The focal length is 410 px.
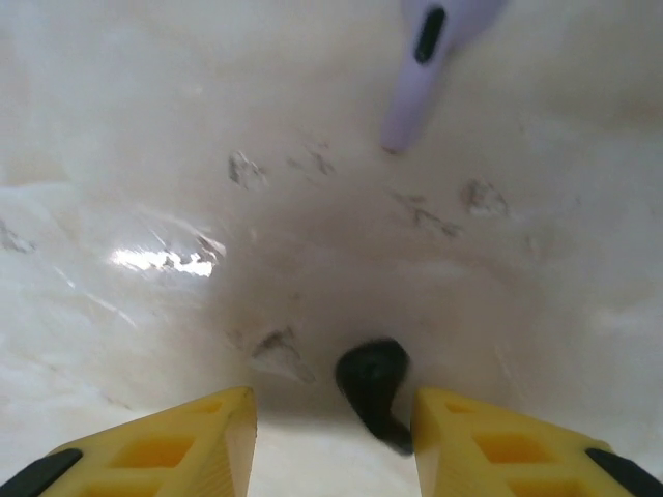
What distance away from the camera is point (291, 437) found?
0.336 feet

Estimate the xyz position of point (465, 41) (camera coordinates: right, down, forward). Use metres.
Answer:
(0.023, -0.036, 0.070)

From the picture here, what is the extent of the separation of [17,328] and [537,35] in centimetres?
12.8

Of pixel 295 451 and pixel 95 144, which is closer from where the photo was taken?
pixel 95 144

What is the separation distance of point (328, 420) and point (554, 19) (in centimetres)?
9.5

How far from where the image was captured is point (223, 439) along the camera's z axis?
7.0 centimetres

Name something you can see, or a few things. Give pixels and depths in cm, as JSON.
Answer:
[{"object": "table", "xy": [155, 207], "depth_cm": 8.5}, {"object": "tiny black stemmed earbud", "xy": [373, 388], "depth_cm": 9.2}, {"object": "lilac earbud", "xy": [414, 93], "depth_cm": 6.7}]

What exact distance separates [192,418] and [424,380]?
5.1cm

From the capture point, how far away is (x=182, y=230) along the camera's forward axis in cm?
8.6

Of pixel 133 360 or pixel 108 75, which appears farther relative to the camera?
pixel 133 360

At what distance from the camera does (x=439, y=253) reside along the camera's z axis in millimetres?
84

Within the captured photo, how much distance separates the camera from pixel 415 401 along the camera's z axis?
0.291 ft

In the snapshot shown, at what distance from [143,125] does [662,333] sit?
0.379 ft

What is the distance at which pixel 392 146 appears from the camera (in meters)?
0.074

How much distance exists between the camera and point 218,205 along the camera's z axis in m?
0.084

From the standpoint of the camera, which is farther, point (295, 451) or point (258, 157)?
point (295, 451)

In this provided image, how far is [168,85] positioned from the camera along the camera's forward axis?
0.251 ft

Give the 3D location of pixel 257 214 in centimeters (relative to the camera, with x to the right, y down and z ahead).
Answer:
(-1.5, -0.8, 8.4)
